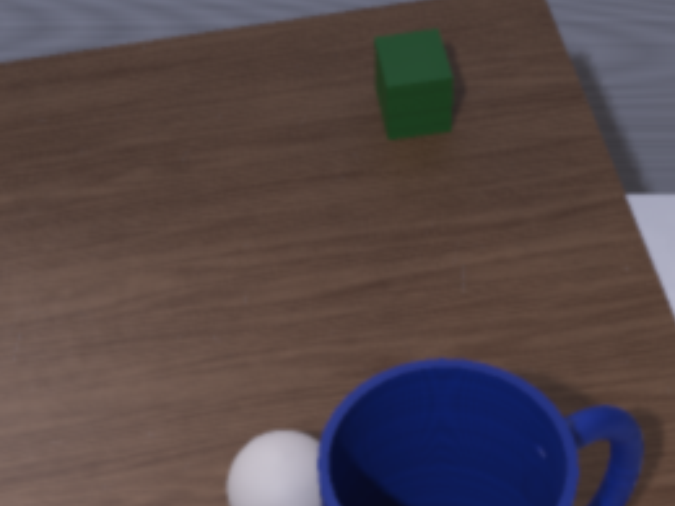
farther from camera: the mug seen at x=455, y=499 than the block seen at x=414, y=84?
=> no
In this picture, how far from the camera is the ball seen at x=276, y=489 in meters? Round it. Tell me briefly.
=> The camera is 0.46 m from the ball seen at x=276, y=489.
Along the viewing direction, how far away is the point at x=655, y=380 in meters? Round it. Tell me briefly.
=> Its depth is about 0.53 m.
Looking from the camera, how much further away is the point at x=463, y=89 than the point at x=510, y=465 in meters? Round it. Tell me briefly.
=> Estimated 0.23 m.
